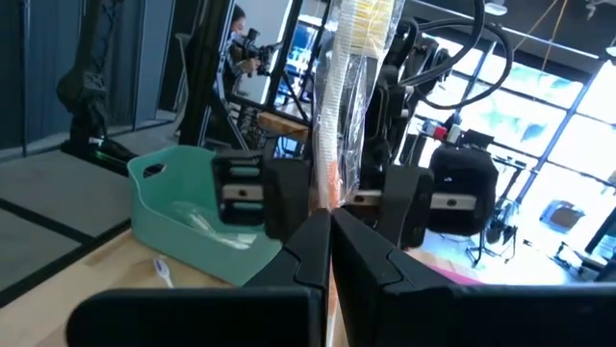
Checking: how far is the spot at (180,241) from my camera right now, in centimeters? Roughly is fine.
Approx. 45cm.
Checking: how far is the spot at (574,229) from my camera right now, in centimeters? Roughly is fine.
Approx. 374cm.
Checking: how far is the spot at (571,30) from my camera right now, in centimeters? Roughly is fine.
Approx. 347cm.
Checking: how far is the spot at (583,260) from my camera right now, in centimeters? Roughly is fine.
Approx. 324cm.
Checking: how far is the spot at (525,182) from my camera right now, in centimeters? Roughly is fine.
Approx. 383cm.
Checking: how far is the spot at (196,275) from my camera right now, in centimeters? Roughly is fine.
Approx. 46cm.
